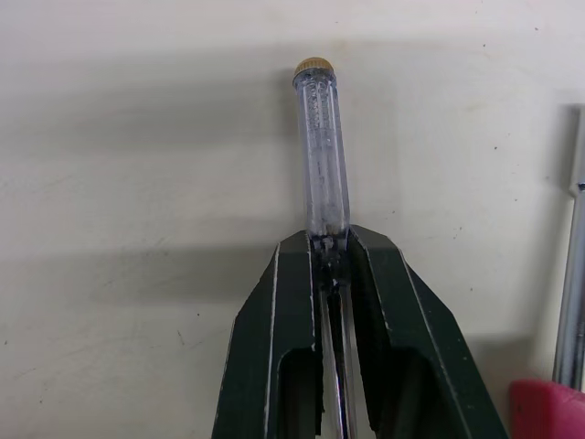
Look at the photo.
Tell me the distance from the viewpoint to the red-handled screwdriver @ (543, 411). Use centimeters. 8.0cm.
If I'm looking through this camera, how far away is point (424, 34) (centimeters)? 11.3cm.
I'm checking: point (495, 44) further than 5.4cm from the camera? Yes.
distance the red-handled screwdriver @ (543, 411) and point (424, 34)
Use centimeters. 10.8cm.
